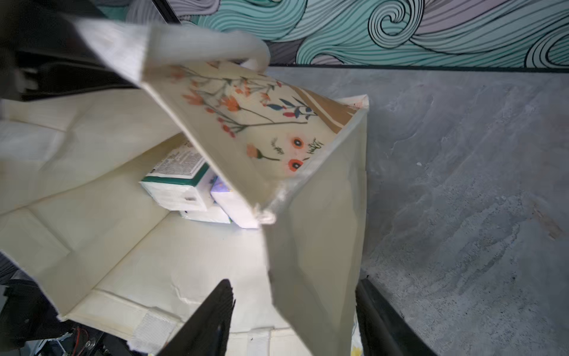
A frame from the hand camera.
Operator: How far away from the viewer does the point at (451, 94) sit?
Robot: approx. 43.6 centimeters
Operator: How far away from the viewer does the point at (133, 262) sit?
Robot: approx. 26.6 centimeters
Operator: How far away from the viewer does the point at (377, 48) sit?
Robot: approx. 52.7 centimeters
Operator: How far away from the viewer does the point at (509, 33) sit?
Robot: approx. 40.1 centimeters
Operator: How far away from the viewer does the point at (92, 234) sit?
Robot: approx. 23.8 centimeters
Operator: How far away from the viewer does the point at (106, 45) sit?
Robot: approx. 8.9 centimeters
